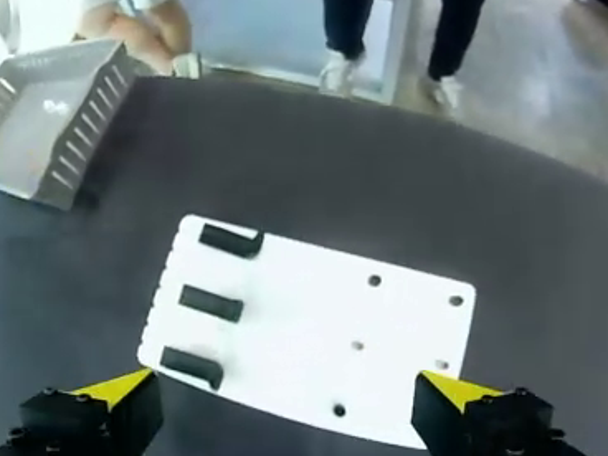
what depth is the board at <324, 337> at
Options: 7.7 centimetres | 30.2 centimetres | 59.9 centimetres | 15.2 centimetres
30.2 centimetres

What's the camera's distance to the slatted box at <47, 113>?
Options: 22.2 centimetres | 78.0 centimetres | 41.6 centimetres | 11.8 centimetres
41.6 centimetres

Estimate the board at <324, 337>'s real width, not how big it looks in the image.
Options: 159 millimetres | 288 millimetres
159 millimetres

